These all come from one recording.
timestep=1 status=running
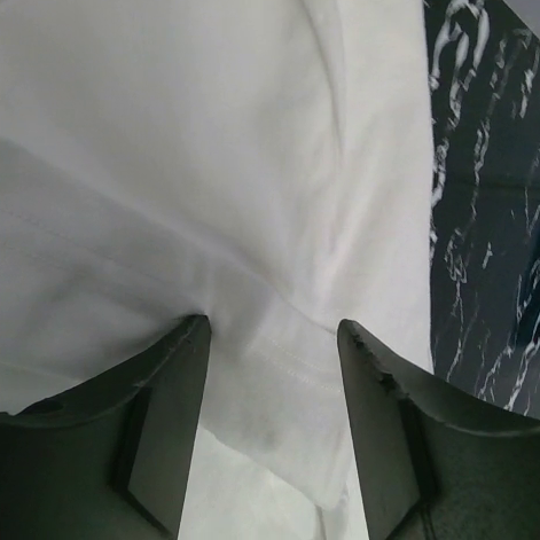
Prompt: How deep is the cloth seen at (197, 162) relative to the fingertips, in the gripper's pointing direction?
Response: about 3.1 cm

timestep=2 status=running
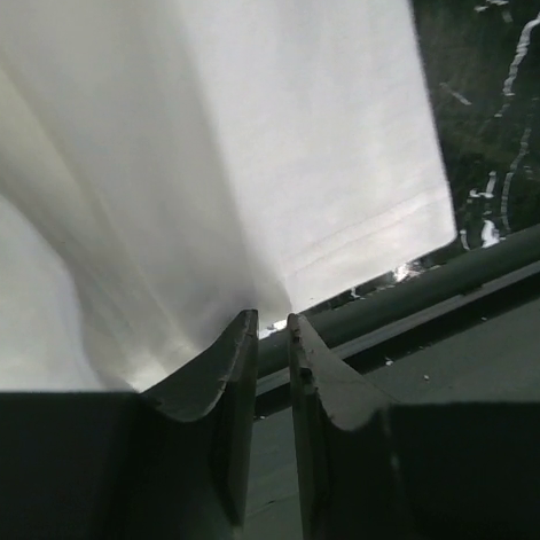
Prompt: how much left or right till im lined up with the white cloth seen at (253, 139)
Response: 0.5 cm to the left

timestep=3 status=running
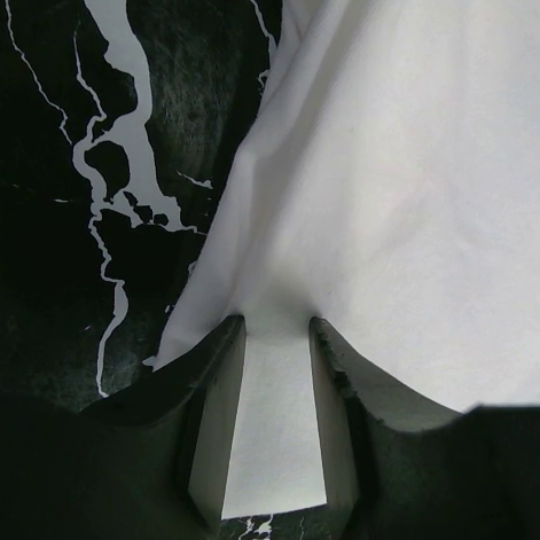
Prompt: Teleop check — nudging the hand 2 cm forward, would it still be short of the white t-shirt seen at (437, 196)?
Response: yes

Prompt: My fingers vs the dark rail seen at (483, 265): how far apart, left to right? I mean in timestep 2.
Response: 9.0 cm to the right

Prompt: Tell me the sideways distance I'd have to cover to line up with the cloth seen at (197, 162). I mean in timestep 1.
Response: 2.3 cm to the left

